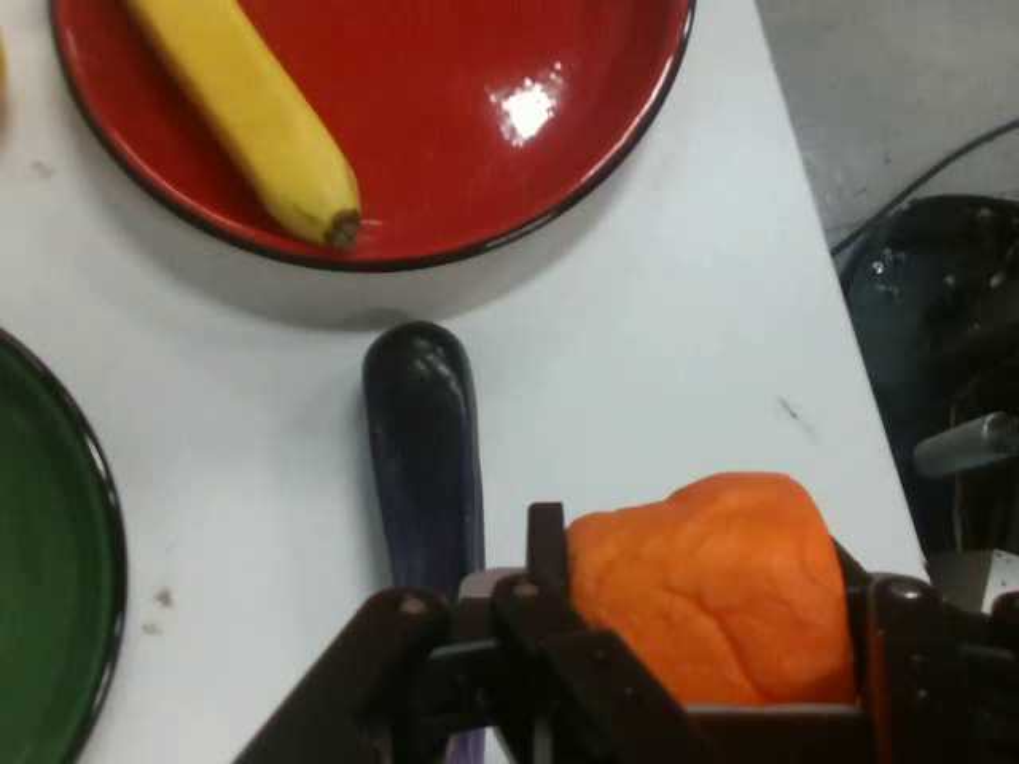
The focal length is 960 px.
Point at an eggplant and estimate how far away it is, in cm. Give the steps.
Location: (424, 454)
Edges: (371, 467), (478, 455)
Apparent span = sqrt((478 - 371)^2 + (467 - 455)^2) = 108 px
Physical span: about 3.9 cm
Depth = focal length * physical span / apparent span = 960 * 3.9 / 108 = 34.7 cm
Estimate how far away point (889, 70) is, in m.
1.03
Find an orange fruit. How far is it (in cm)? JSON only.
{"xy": [712, 588], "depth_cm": 14.3}
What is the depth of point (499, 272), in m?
0.38
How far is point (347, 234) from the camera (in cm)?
34.7
